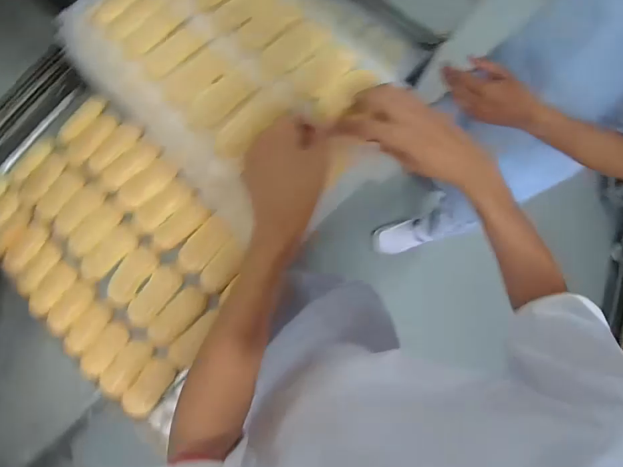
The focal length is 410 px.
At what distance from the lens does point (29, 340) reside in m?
0.47

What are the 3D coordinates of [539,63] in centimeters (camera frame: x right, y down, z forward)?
(41.7, -28.2, 60.3)

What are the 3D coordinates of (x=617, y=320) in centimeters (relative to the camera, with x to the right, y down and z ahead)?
(123.0, 39.2, 127.8)

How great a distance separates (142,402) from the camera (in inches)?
19.07

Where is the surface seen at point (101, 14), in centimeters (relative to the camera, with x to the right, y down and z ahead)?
(-27.9, -29.0, 44.0)

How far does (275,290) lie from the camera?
333mm

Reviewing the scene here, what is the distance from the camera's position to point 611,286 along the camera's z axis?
133.3 cm

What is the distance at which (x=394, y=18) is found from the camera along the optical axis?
650 mm

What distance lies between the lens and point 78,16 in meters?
0.45

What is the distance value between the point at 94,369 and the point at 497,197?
0.54 m

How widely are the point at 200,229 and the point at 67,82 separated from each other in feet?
1.05

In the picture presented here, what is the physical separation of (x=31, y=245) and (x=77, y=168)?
0.14m

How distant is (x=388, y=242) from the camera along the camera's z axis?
1365 millimetres

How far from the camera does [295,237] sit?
1.121 ft

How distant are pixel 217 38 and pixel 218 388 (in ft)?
1.23

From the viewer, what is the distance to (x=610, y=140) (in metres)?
0.48
